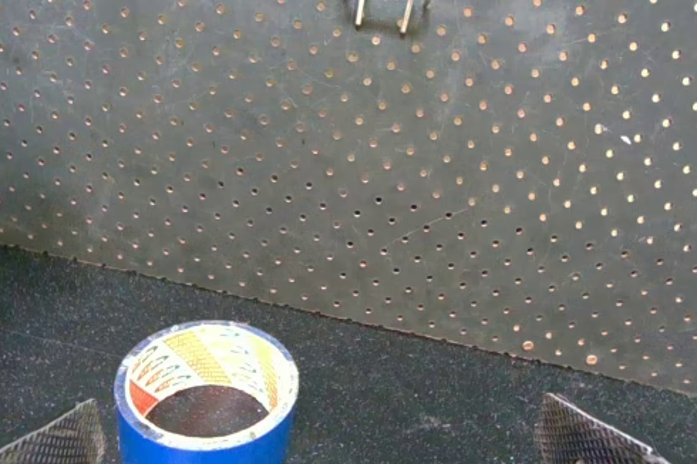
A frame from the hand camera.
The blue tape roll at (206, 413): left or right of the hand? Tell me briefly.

It's left for the blue tape roll at (206, 413).

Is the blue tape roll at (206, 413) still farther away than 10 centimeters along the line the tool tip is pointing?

yes

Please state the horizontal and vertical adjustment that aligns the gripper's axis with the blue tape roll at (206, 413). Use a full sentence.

The gripper should go 7.1 centimeters to the left and 13.9 centimeters down.

